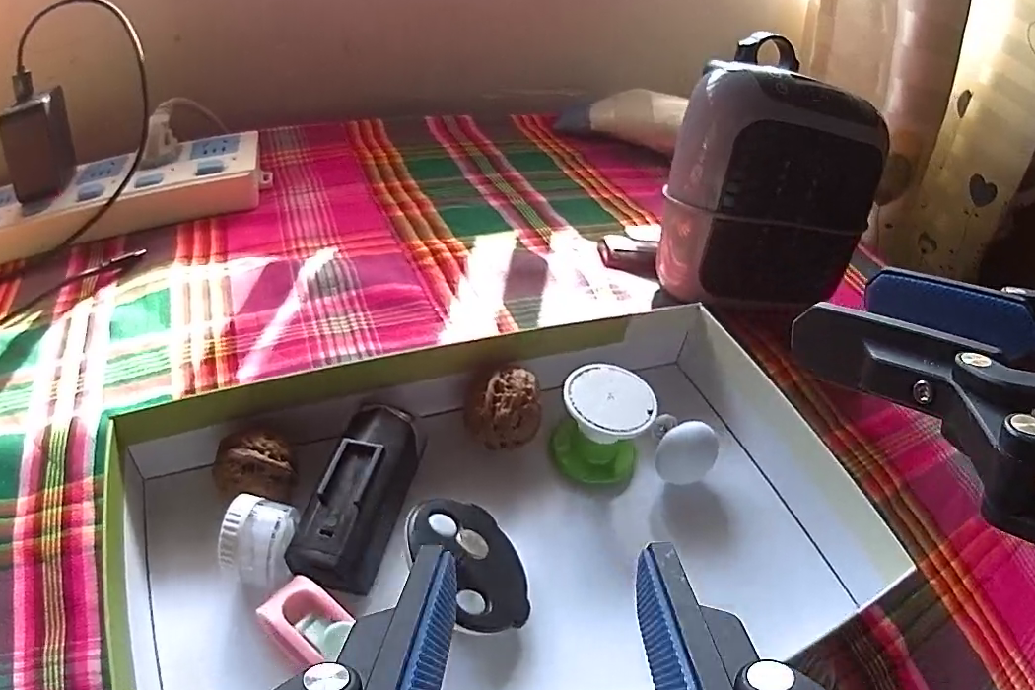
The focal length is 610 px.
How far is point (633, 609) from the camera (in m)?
0.19
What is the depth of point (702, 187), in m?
0.27
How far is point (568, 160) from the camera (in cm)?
44.0
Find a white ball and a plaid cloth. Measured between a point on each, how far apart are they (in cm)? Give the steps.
White ball: pixel (684, 454), depth ≈ 22.3 cm
Plaid cloth: pixel (416, 233), depth ≈ 33.2 cm
Difference across the image ≈ 17.2 cm
Depth difference = 33.2 − 22.3 = 10.9 cm
Straight-line distance = √(difference across the image² + depth difference²) = √(17.2² + 10.9²) = 20.4 cm
